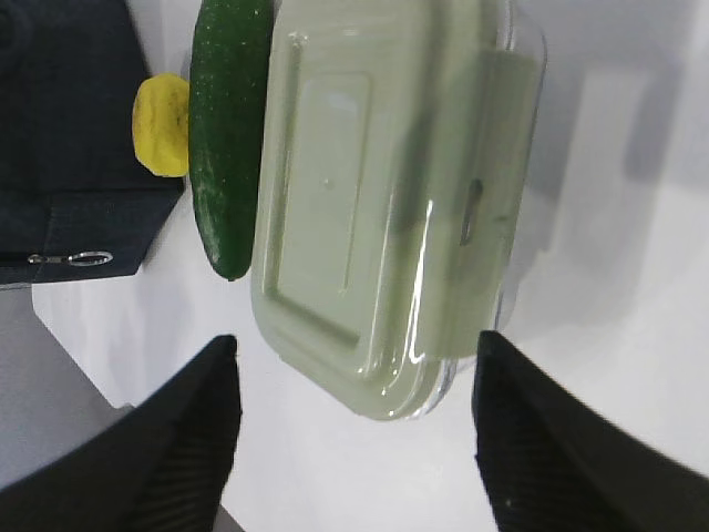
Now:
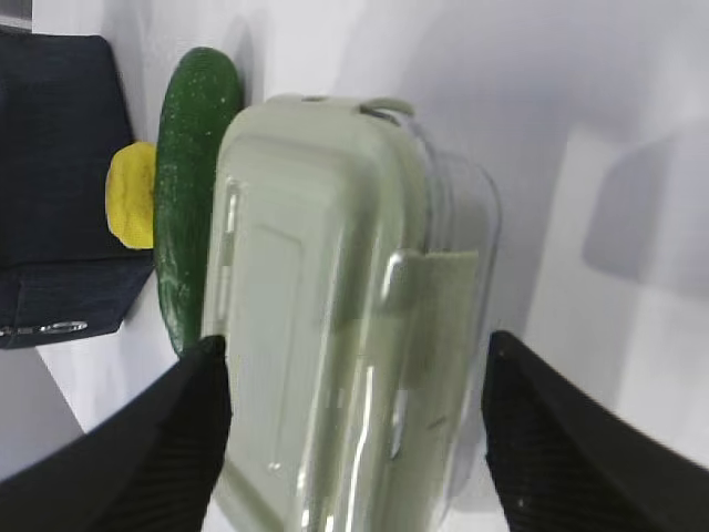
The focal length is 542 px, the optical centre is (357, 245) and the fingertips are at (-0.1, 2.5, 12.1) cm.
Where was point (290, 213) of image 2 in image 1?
[358, 52]
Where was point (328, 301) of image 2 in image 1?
[402, 106]
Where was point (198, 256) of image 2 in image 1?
[234, 162]
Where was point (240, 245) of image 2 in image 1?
[303, 99]
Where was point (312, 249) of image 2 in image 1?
[383, 74]
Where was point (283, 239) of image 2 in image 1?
[349, 76]
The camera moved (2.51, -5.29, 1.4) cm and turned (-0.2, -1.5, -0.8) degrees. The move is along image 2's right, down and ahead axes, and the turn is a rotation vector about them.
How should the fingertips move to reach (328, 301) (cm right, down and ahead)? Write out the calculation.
In image 1: (402, 106)
Lens distortion: small
Corrected for the turn = (402, 106) rotated by (0.2, 1.5, 0.8) degrees = (418, 104)
Disparity in y = 104 - 301 = -197 px
Pixels from centre = 104 - 245 = -141 px
Depth = (focal length * move down - pixels from centre * move ahead) / disparity = (542 * (-5.29) - (-141) * 1.4) / (-197) = (-2867.18 - (-197.4)) / (-197) = -2669.78 / (-197) = 13.6 cm
Right of the camera = (x - centre x) * depth / focal length = (328 - 357) * 13.6 / 542 = -0.7 cm
Down from the camera = (y - centre y) * depth / focal length = (301 - 245) * 13.6 / 542 = 1.4 cm
Offset = (right, down, depth) - fingertips = (-0.7, 1.4, 13.6) - (-0.1, 2.5, 12.1) = (-0.6, -1.1, 1.5) cm
If I closed now, would that point be between the fingertips? no
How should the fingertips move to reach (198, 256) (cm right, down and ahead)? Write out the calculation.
In image 1: (234, 162)
Lens distortion: small
Corrected for the turn = (234, 162) rotated by (0.2, 1.5, 0.8) degrees = (250, 159)
Disparity in y = 159 - 256 = -97 px
Pixels from centre = 159 - 245 = -86 px
Depth = (focal length * move down - pixels from centre * move ahead) / disparity = (542 * (-5.29) - (-86) * 1.4) / (-97) = (-2867.18 - (-120.4)) / (-97) = -2746.78 / (-97) = 28.3 cm
Right of the camera = (x - centre x) * depth / focal length = (198 - 357) * 28.3 / 542 = -8.3 cm
Down from the camera = (y - centre y) * depth / focal length = (256 - 245) * 28.3 / 542 = 0.6 cm
Offset = (right, down, depth) - fingertips = (-8.3, 0.6, 28.3) - (-0.1, 2.5, 12.1) = (-8.2, -1.9, 16.2) cm
If I closed now, would that point be between the fingertips? no
